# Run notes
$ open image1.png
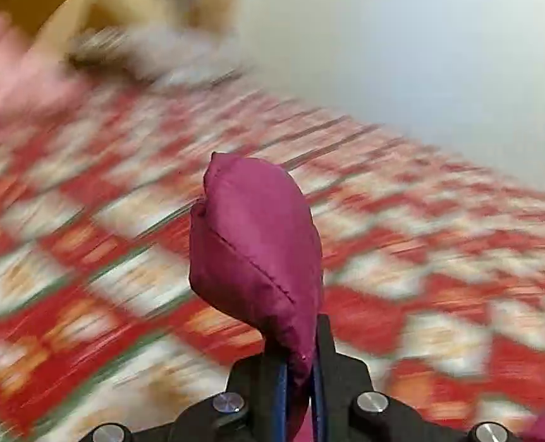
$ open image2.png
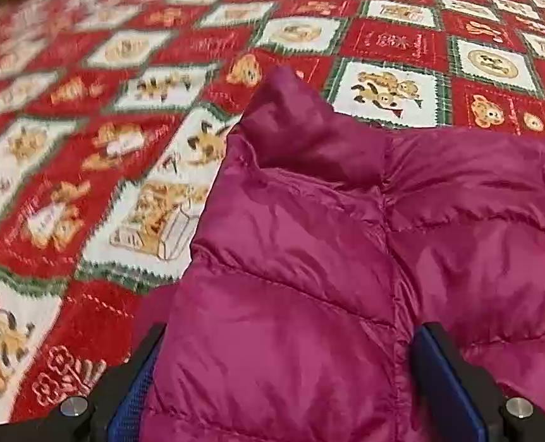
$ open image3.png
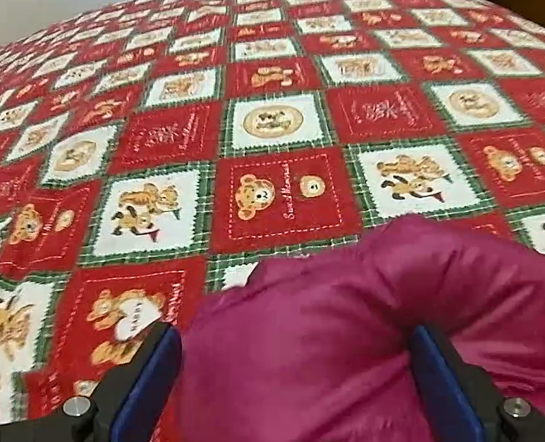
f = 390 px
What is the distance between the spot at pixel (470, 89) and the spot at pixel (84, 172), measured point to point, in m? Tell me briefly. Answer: It's about 0.38 m.
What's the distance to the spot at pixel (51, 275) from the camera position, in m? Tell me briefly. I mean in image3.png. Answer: Its depth is about 0.24 m.
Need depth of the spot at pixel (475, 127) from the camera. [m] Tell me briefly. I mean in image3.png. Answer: Around 0.30 m.
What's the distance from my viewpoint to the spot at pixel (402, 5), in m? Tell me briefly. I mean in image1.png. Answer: About 1.72 m.
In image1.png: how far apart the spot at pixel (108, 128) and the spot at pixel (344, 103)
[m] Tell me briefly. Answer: The distance is about 1.58 m.
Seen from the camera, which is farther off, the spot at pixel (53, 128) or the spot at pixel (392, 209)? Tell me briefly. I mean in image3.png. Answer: I'd go with the spot at pixel (53, 128).
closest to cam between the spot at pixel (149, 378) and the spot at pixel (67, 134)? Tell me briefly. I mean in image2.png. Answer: Going with the spot at pixel (149, 378).
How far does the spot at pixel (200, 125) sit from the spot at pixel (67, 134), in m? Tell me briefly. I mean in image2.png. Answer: My estimate is 0.12 m.
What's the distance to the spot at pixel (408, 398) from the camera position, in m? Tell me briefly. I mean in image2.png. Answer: I'd estimate 0.09 m.
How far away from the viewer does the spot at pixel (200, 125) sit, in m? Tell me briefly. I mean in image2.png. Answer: That's 0.25 m.
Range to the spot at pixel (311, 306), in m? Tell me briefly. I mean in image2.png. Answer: Approximately 0.11 m.
